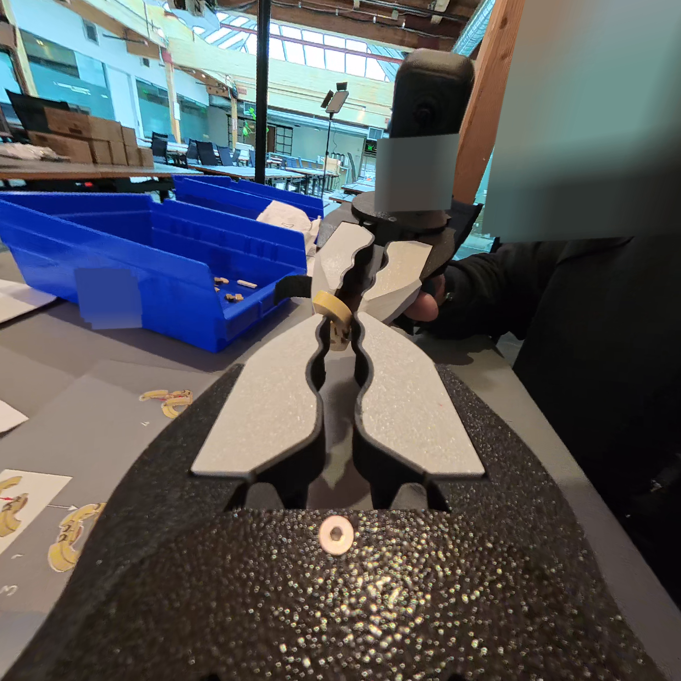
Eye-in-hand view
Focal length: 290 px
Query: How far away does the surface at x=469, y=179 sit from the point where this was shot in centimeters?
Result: 147.1 centimetres
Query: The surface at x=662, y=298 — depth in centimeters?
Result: 21.4 centimetres
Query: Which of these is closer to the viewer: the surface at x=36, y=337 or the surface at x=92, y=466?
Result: the surface at x=92, y=466
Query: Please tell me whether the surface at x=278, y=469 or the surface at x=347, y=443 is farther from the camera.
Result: the surface at x=347, y=443
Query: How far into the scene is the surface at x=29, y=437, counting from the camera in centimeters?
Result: 19.2 centimetres
